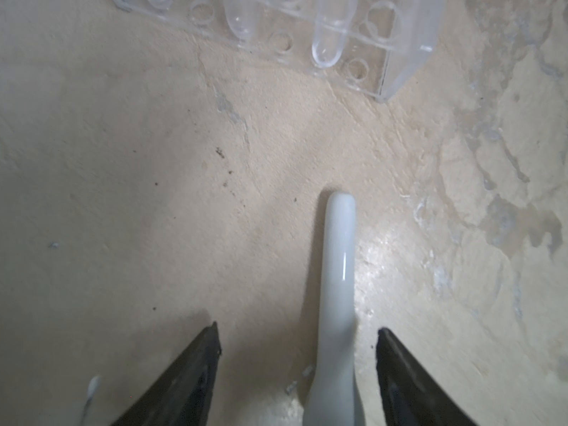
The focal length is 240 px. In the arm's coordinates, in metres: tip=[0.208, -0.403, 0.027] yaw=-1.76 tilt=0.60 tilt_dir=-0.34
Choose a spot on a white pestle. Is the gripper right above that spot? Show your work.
White pestle: at (338, 288)
Going straight down, the gripper lands at: (292, 330)
Gap right in the picture ≈ 0.019 m
Gap up in the picture ≈ 0.020 m
Picture right, in the arm's axes = (cos(yaw), sin(yaw)) = (cos(-1.76), sin(-1.76)) = (-0.188, -0.982)
Picture up, in the arm's axes = (-sin(yaw), cos(yaw)) = (0.982, -0.188)
Move = gap right · picture right + gap up · picture up = 0.019 · (-0.188, -0.982) + 0.020 · (0.982, -0.188) = (0.016, -0.022) m
New position = tip + move = (0.208, -0.403) + (0.016, -0.022) = (0.224, -0.425) m
Distance to move = √(0.016² + (-0.022)²) = 0.027 m
Lined up (within 0.02 m)? 0.027 ≥ 0.02, so no
